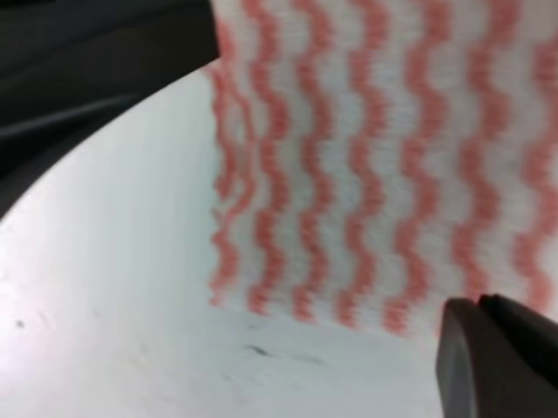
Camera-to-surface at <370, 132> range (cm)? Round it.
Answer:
Approximately 15 cm
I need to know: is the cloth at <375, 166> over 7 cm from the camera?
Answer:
Yes
